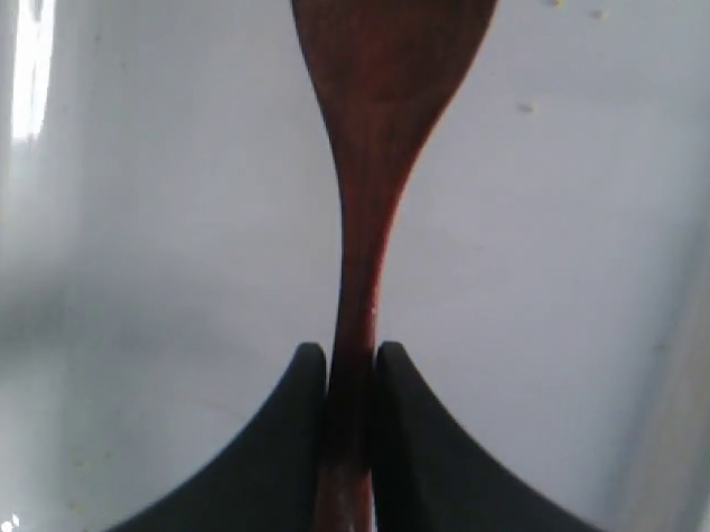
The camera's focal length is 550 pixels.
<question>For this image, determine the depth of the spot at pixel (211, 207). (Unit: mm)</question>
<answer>Roughly 140 millimetres.</answer>
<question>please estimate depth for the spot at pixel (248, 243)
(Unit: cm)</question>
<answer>The spot at pixel (248, 243) sits about 14.3 centimetres away.</answer>
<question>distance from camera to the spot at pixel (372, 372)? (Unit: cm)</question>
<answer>I'd say 10.3 centimetres.</answer>
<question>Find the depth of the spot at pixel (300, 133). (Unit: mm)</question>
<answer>I'd estimate 137 millimetres.</answer>
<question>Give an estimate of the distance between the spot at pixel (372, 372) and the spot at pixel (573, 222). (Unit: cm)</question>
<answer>Around 7.6 centimetres, point to point.</answer>
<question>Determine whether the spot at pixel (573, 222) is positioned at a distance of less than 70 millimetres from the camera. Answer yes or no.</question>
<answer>no</answer>
